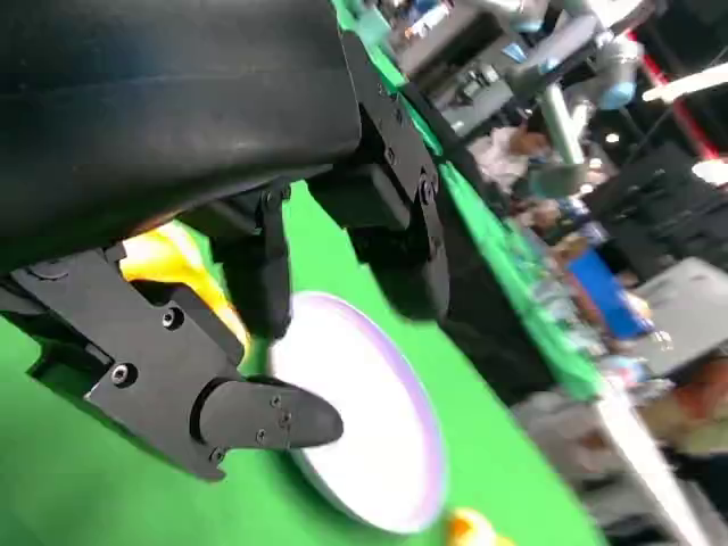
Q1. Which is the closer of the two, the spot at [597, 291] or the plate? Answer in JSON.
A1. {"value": "plate"}

